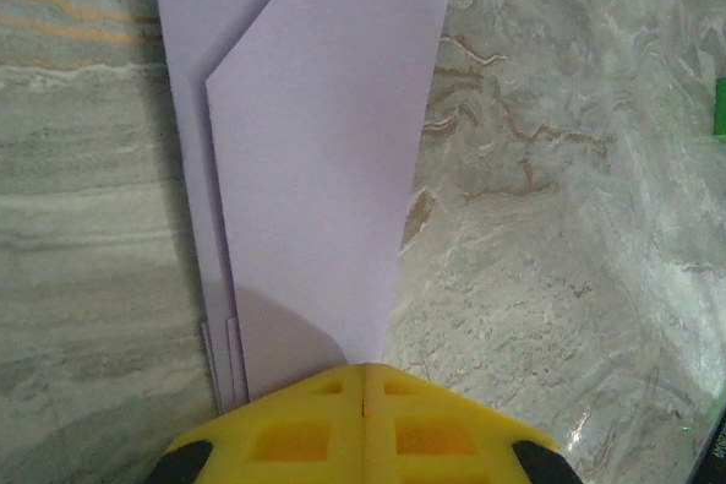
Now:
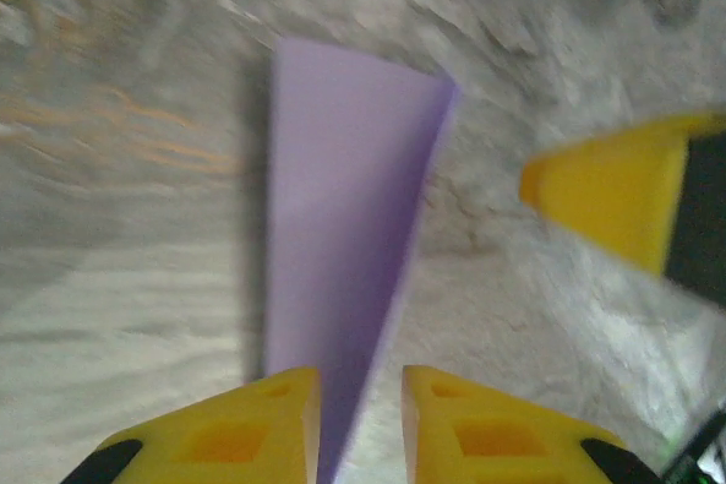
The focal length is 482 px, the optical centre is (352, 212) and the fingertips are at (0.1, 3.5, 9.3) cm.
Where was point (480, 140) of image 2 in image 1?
[530, 25]
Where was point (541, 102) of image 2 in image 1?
out of view
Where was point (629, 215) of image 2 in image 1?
out of view
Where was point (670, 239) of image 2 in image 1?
out of view
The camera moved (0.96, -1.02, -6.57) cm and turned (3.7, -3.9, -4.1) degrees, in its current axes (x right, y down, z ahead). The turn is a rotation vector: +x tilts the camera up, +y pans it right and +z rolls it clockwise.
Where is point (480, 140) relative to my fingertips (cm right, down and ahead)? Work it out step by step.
Same point in image 1: (530, 25)
Lens distortion: small
With the camera's turn undone = (530, 25) rotated by (-3.7, 3.9, 4.1) degrees = (576, 70)
Disparity in x = 576 - 480 = 96 px
Pixels from centre = 576 - 352 = 224 px
Depth = (focal length · move right - pixels from centre · move ahead) / disparity = (482 · 0.96 - 224 · (-6.57)) / 96 = (462.72 - (-1471.68)) / 96 = 1934.4 / 96 = 20.2 cm
Right of the camera = (x - centre x) · depth / focal length = (480 - 352) · 20.2 / 482 = 5.4 cm
Down from the camera = (y - centre y) · depth / focal length = (140 - 212) · 20.2 / 482 = -3.0 cm
Offset = (right, down, depth) - fingertips = (5.4, -3.0, 20.2) - (0.1, 3.5, 9.3) = (5.3, -6.5, 10.9) cm
Between the fingers? no
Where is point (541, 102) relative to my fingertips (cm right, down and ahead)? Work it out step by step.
Same point in image 1: out of view, so can't triangulate
Depth by eye ≈ 22.5 cm
Right of the camera = (x - centre x) · depth / focal length = (541 - 352) · 22.5 / 482 = 8.8 cm
Down from the camera = (y - centre y) · depth / focal length = (102 - 212) · 22.5 / 482 = -5.1 cm
Offset = (right, down, depth) - fingertips = (8.8, -5.1, 22.5) - (0.1, 3.5, 9.3) = (8.7, -8.6, 13.2) cm
Between the fingers? no
